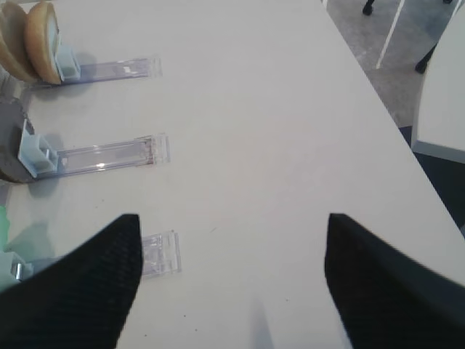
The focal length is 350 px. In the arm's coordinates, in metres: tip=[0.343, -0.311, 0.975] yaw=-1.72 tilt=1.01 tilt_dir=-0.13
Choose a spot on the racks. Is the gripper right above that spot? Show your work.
Racks: pixel (110, 154)
Spot straight below the gripper: (236, 345)
Error right in the picture ≈ -0.141 m
Error up in the picture ≈ 0.192 m
Picture right, in the arm's axes = (cos(yaw), sin(yaw)) = (cos(-1.72), sin(-1.72)) = (-0.149, -0.989)
Picture up, in the arm's axes = (-sin(yaw), cos(yaw)) = (0.989, -0.149)
Move = error right · picture right + error up · picture up = -0.141 · (-0.149, -0.989) + 0.192 · (0.989, -0.149) = (0.211, 0.111) m
Goal = tip + move = (0.343, -0.311) + (0.211, 0.111) = (0.554, -0.200) m
Length of the move = √(0.211² + 0.111²) = 0.238 m
Lined up (within 0.02 m)? 0.238 ≥ 0.02, so no
